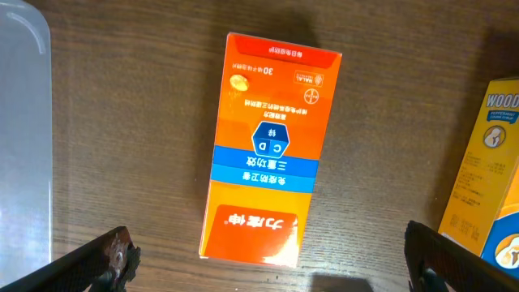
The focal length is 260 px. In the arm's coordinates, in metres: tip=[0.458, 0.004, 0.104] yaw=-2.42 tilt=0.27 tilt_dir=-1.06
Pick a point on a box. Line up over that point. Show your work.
Box: at (280, 74)
Going straight down, the gripper lands at: (250, 181)
Gap right in the picture ≈ 0.017 m
Gap up in the picture ≈ 0.066 m
Picture right, in the arm's axes = (cos(yaw), sin(yaw)) = (cos(-2.42), sin(-2.42)) = (-0.751, -0.661)
Picture up, in the arm's axes = (-sin(yaw), cos(yaw)) = (0.661, -0.751)
Move = gap right × picture right + gap up × picture up = 0.017 × (-0.751, -0.661) + 0.066 × (0.661, -0.751) = (0.031, -0.061) m
Goal = tip + move = (0.458, 0.004) + (0.031, -0.061) = (0.489, -0.057) m
Distance to move = √(0.031² + (-0.061)²) = 0.068 m
Lined up before the move (within 0.02 m)? 0.068 ≥ 0.02, so no
